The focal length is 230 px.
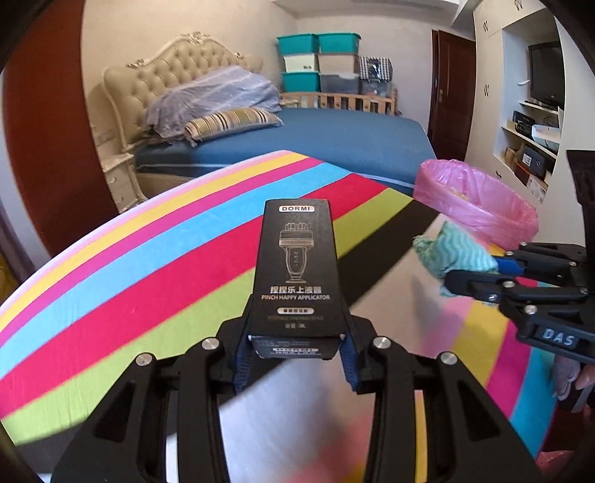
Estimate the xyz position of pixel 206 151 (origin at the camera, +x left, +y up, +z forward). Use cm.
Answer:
(46.3, 47.9, 104.8)

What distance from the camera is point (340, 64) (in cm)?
235.7

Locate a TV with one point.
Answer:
[547,74]

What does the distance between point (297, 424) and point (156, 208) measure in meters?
0.334

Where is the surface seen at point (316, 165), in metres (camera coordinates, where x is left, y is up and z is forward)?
(-0.034, 0.138, 0.383)

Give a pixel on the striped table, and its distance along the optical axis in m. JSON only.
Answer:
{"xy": [148, 268], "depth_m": 0.207}

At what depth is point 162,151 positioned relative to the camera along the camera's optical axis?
1.199 metres

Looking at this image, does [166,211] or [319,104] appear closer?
[166,211]

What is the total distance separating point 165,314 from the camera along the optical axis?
6.50 inches

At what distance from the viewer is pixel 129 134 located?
125.8cm

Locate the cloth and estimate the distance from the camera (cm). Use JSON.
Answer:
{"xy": [454, 252], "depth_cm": 12.2}

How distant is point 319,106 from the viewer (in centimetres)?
289.1

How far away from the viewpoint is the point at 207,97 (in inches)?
52.03

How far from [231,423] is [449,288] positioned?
0.164 meters

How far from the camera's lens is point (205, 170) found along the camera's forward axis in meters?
1.112

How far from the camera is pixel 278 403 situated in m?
0.115

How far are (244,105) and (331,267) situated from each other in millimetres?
1903

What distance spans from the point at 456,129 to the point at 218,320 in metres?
4.015

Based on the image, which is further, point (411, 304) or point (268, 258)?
point (411, 304)
